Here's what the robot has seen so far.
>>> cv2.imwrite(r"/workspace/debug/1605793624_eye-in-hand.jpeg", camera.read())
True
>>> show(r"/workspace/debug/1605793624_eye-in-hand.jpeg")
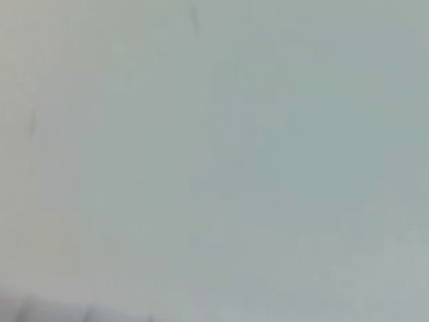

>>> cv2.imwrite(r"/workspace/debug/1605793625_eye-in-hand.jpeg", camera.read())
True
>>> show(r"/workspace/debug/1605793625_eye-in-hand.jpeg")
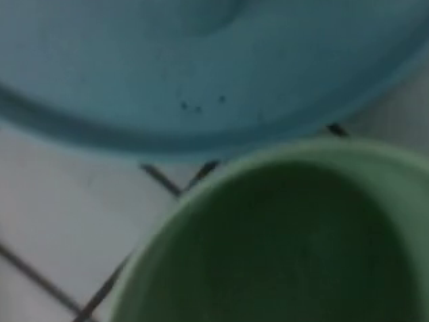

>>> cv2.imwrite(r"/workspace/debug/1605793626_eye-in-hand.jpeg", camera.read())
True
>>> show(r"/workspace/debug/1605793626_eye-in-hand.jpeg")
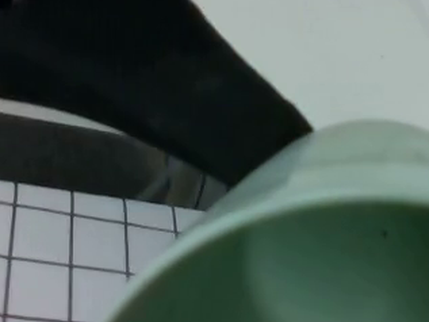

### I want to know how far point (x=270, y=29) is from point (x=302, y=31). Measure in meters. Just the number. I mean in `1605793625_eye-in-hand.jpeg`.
0.009

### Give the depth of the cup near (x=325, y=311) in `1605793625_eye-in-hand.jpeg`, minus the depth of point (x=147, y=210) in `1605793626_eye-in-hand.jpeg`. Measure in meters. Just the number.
-0.437

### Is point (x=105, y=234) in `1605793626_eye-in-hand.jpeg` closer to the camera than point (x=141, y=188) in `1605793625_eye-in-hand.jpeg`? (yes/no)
no

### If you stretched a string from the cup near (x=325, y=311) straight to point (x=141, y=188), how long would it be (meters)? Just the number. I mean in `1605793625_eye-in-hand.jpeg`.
0.063

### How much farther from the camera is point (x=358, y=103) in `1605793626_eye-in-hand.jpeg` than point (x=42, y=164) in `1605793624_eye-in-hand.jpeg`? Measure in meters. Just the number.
0.192

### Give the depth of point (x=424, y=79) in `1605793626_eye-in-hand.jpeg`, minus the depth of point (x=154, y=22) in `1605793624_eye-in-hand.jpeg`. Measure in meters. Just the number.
0.328

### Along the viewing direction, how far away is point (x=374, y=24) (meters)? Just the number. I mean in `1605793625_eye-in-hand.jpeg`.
0.225

